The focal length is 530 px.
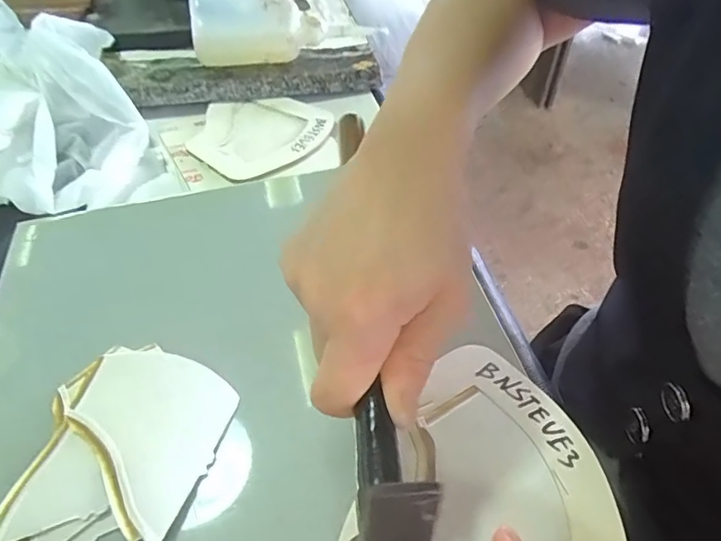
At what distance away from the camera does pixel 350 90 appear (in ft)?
1.771

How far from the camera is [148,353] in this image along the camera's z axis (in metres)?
0.291

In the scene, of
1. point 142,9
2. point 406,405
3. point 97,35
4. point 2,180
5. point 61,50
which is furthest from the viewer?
point 142,9

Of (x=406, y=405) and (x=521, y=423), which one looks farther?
(x=521, y=423)

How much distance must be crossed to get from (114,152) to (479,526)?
39.3 cm

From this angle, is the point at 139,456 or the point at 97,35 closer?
the point at 139,456

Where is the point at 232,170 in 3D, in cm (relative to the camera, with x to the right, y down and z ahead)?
(-10.5, -8.2, 44.8)

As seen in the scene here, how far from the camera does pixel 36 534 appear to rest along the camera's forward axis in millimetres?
227

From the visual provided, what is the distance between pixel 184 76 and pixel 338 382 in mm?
418

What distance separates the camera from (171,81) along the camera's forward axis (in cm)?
51.8

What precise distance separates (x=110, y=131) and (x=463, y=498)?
0.400 metres

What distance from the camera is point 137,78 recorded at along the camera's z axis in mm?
520

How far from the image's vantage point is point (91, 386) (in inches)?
10.82

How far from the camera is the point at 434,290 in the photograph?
204mm

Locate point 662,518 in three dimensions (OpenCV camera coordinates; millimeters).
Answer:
(156, 128, 260)

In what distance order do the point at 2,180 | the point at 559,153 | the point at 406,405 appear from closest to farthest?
1. the point at 406,405
2. the point at 2,180
3. the point at 559,153

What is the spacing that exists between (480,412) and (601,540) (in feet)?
0.244

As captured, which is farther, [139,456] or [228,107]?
[228,107]

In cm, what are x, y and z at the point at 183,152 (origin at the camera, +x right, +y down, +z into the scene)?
(-15.1, -10.1, 46.7)

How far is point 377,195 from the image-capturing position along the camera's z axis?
225mm

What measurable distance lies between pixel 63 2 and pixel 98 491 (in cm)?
64.8

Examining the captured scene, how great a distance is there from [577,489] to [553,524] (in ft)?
0.067

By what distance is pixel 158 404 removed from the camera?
0.886 feet
